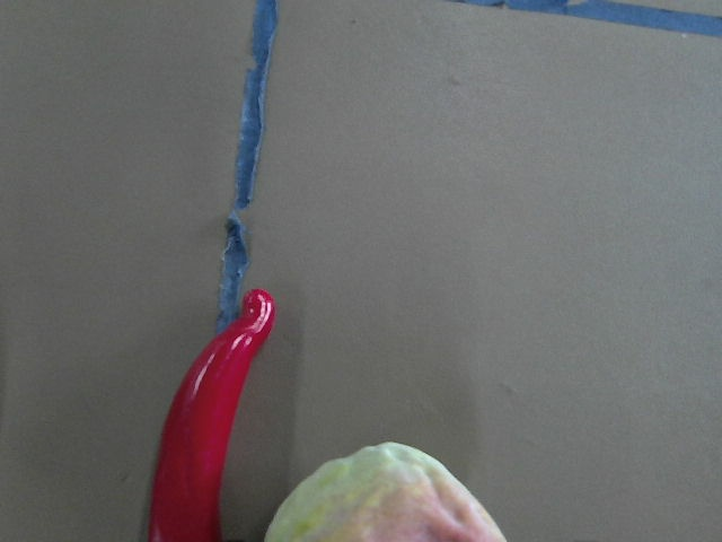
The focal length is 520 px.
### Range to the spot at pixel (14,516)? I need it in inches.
It's 7.0in away.

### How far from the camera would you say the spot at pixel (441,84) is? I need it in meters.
That's 0.219m.

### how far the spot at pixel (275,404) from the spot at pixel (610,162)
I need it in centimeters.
roughly 16.9cm

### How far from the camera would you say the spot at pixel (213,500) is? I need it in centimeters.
It's 17.4cm away.

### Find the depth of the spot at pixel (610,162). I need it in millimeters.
Its depth is about 220mm.

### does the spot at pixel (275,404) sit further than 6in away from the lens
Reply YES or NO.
YES.

